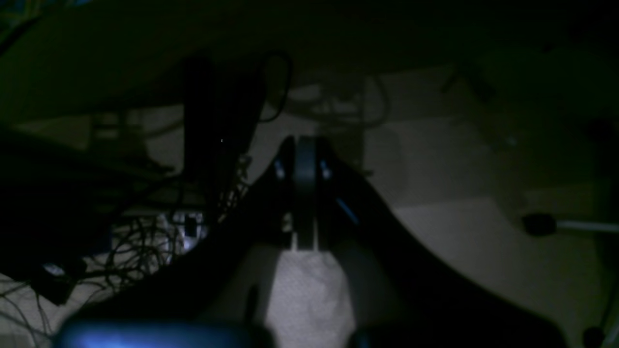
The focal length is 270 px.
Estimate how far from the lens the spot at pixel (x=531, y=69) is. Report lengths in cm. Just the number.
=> 46.9
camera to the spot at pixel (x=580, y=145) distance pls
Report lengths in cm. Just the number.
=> 46.9
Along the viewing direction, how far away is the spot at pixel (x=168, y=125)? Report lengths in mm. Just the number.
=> 435
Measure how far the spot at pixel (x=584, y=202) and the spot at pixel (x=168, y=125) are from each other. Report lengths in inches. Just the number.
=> 29.1
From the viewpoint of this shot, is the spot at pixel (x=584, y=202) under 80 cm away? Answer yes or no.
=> yes
